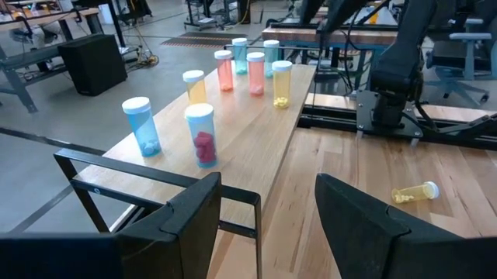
If the arm jogs its gripper a bit to the right in the camera image, does that move it away from or toward the blue-filled bottle at x=137, y=107? away from
If this image were displayed normally, would the blue-filled bottle at x=137, y=107 show up on the right or left half? left
